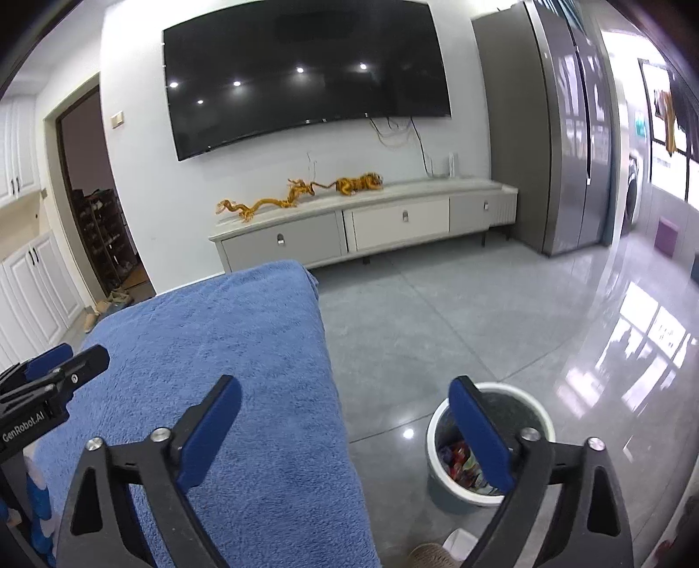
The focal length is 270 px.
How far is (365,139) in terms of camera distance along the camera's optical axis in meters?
1.30

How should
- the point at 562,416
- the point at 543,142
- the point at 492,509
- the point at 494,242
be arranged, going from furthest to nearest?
the point at 494,242 → the point at 543,142 → the point at 562,416 → the point at 492,509

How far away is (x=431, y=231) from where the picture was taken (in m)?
1.40

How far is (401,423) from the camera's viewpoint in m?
0.70

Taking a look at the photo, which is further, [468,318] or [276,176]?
[276,176]

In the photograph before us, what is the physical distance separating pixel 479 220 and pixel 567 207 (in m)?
0.63

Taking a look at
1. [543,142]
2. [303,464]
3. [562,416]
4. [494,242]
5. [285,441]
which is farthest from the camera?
[494,242]

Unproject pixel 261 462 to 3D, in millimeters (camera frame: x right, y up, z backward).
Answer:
(-78, -148, -211)

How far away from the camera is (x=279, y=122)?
1089 mm

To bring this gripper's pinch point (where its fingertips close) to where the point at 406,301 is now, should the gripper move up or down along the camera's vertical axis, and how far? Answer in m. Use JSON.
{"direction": "up", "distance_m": 0.050}

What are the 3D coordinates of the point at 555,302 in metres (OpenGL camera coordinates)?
(1.024, 0.013, -1.012)

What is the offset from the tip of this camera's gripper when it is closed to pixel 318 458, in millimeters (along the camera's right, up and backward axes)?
(-26, -101, -83)

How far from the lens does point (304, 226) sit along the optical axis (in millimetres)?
1197

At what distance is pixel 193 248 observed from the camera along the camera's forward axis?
4.489 feet

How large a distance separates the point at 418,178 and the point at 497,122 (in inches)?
30.01

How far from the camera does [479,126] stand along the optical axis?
1377mm

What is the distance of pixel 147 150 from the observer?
981mm

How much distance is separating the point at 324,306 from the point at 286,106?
1.03 m

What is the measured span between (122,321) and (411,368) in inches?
34.00

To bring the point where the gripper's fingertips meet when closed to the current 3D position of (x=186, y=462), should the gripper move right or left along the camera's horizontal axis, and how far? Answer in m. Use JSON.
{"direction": "left", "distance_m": 0.048}

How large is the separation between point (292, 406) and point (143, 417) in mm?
216

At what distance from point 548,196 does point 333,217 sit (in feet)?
4.24

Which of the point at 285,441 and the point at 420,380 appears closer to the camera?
the point at 285,441

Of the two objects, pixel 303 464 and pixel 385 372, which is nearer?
pixel 303 464

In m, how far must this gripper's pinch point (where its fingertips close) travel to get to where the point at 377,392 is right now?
0.72

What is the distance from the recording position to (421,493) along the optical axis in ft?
1.70

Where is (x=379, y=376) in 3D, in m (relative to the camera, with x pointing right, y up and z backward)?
(0.113, -0.237, -0.858)
